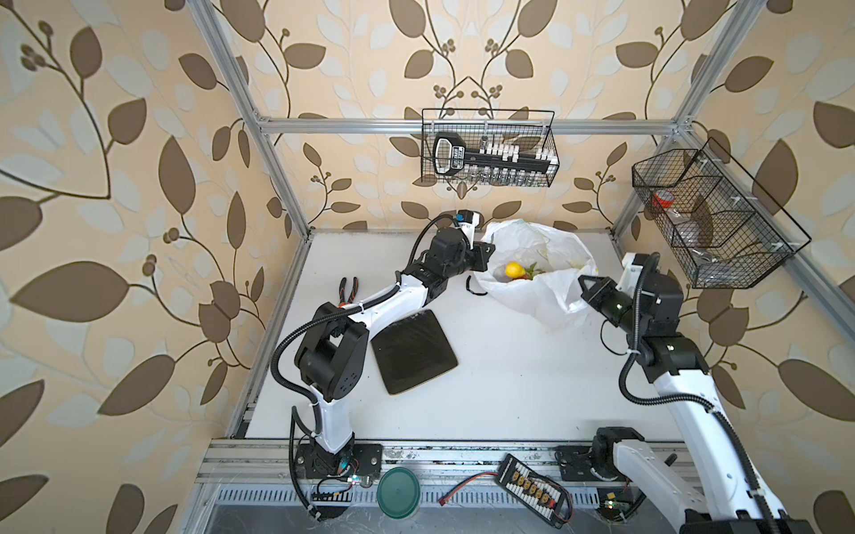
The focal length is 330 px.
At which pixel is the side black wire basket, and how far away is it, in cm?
(724, 233), 74.8 cm
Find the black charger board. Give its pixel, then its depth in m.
(543, 498), 0.696 m
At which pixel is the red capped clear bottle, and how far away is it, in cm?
(663, 198), 89.4 cm
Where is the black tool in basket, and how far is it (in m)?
(451, 157), 0.867 m
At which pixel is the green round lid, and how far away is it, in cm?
(398, 488), 63.1 cm
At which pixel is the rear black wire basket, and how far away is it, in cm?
(523, 155), 83.7 cm
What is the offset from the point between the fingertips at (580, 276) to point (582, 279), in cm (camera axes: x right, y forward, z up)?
-0.3, -1.6, -0.6
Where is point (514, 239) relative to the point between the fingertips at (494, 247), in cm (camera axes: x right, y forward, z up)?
6.4, 5.7, 2.5
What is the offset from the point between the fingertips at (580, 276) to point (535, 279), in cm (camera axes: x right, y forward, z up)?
-7.6, 9.7, -1.2
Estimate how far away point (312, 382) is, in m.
0.508
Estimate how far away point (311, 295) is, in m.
1.060
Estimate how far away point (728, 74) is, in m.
0.796
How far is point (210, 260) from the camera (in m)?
0.788
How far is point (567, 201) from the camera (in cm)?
117.3
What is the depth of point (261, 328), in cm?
100.9
